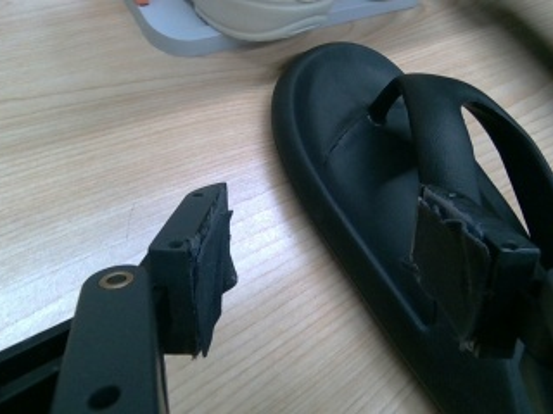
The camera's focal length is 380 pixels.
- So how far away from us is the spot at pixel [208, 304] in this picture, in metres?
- 0.085 meters
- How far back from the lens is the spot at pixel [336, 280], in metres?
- 0.188 meters
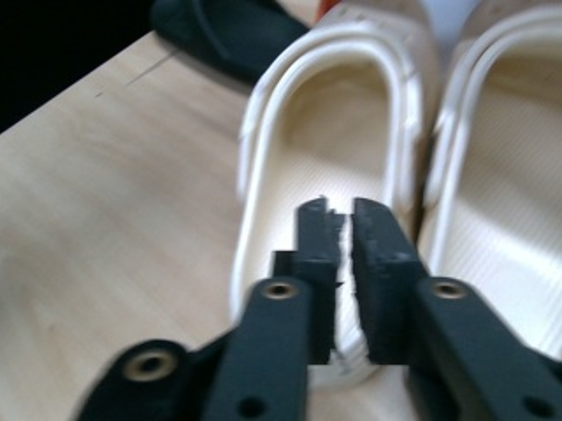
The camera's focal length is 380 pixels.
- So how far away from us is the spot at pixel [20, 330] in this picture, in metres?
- 0.267 meters
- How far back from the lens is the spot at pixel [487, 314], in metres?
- 0.062 meters
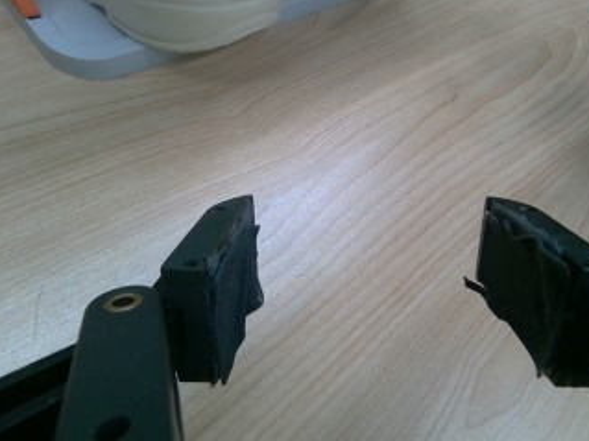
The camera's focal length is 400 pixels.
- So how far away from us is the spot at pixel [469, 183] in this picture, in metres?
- 0.224 meters
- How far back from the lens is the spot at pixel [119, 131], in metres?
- 0.183 meters
